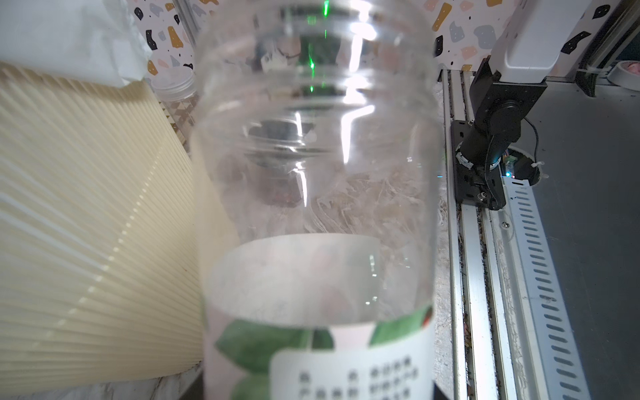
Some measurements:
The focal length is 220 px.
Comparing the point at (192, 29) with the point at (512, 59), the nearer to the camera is the point at (512, 59).
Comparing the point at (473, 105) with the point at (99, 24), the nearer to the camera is the point at (99, 24).
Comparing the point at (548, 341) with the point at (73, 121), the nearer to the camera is the point at (73, 121).
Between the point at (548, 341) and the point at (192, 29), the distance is 982mm.
